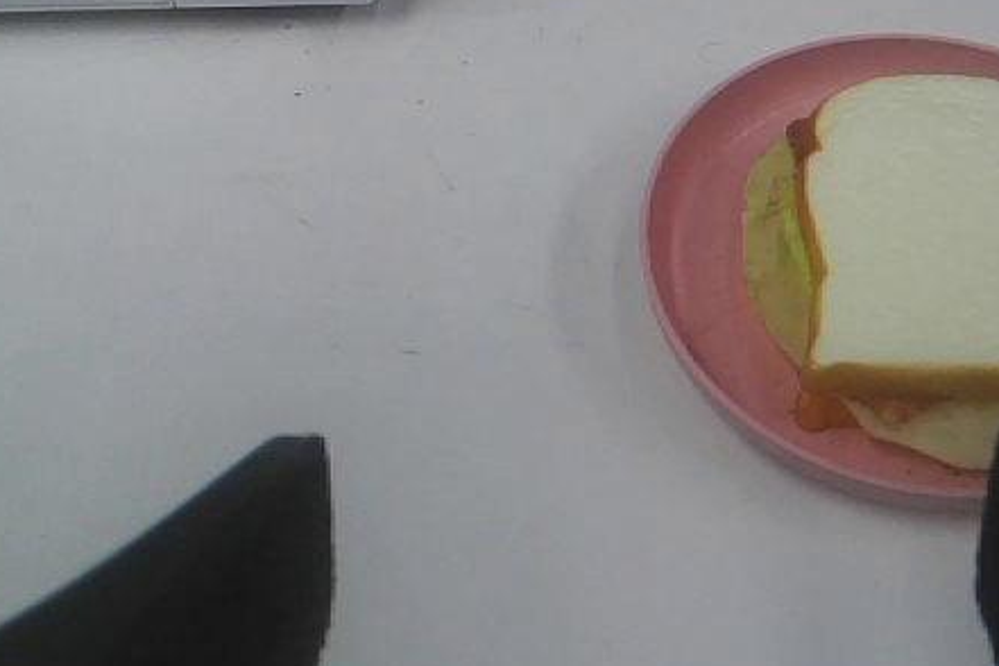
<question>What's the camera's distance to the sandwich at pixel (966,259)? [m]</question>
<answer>0.367 m</answer>
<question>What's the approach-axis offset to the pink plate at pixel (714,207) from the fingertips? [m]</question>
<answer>0.306 m</answer>
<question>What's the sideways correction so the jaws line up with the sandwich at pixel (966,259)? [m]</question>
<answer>Right 0.105 m</answer>
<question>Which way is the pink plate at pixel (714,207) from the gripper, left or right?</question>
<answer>Right</answer>
